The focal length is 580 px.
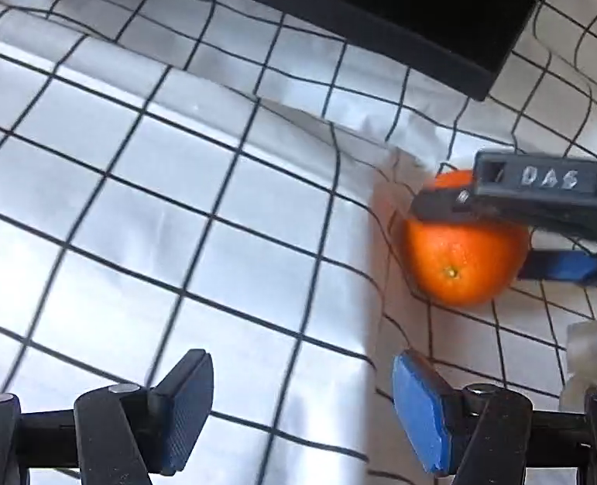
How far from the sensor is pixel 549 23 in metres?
0.413

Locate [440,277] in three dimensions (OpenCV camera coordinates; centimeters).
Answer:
(7.4, 1.8, 29.5)

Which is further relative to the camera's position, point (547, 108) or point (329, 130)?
point (547, 108)

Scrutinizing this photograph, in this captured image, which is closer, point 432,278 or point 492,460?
point 492,460

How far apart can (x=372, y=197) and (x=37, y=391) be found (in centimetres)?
18.0

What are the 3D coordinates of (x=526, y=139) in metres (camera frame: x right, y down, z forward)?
(0.174, -0.077, 0.414)

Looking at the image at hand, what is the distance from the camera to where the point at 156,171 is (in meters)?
0.251

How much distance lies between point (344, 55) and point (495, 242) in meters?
0.188

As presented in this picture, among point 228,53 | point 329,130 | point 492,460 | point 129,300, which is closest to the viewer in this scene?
point 492,460

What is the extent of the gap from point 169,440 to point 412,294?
0.224 m

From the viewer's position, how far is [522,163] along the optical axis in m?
0.225

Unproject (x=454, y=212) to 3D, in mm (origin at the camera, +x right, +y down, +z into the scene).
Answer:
(76, -14, 274)

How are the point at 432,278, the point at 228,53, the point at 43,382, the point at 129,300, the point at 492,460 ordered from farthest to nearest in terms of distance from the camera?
the point at 228,53
the point at 432,278
the point at 129,300
the point at 43,382
the point at 492,460

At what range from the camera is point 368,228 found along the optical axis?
276mm

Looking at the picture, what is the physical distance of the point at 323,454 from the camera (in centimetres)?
20.8

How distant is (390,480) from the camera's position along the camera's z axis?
0.719 feet

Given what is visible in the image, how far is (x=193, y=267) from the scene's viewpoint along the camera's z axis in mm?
233

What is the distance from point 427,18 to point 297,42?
12.6 centimetres

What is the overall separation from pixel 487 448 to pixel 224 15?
0.367 meters

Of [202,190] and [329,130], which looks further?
[329,130]

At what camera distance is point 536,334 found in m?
0.341

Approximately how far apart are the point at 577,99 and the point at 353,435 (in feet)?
1.039

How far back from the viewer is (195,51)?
372mm
